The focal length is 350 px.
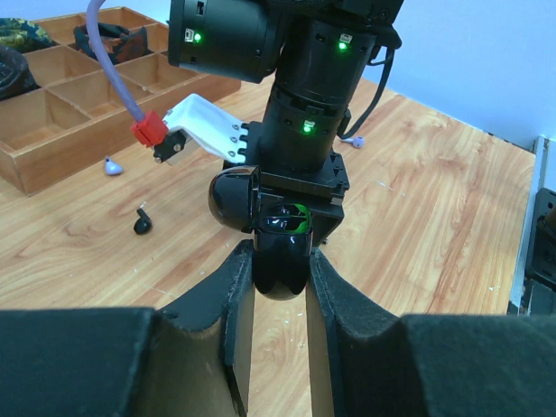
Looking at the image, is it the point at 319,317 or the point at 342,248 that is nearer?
the point at 319,317

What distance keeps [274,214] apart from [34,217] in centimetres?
29.9

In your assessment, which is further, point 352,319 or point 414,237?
point 414,237

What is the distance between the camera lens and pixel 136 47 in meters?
0.469

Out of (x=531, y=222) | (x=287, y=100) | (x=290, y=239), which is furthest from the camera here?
(x=531, y=222)

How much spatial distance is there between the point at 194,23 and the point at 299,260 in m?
0.147

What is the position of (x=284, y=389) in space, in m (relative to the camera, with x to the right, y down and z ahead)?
(0.005, 0.132, 0.255)

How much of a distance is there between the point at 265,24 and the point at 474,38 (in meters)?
0.611

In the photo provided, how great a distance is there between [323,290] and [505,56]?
0.728 metres

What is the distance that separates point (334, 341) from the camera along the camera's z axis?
5.8cm

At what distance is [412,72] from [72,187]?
669 mm

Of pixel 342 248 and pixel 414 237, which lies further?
pixel 414 237

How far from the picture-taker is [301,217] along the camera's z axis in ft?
0.414

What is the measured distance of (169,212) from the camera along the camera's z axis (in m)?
0.357

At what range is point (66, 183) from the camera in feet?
1.181

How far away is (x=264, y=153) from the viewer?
0.873ft

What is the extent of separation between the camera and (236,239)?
1.141 feet

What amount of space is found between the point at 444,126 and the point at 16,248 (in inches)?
24.53

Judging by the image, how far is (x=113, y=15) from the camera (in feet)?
1.934

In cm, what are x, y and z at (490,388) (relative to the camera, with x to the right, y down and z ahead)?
(1.8, 1.5, 3.0)

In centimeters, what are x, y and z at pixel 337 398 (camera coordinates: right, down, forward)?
(1.1, 3.4, 6.3)

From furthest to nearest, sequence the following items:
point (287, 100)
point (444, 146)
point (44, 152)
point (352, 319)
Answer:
point (444, 146) > point (44, 152) > point (287, 100) > point (352, 319)

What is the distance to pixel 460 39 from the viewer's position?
65.0 centimetres
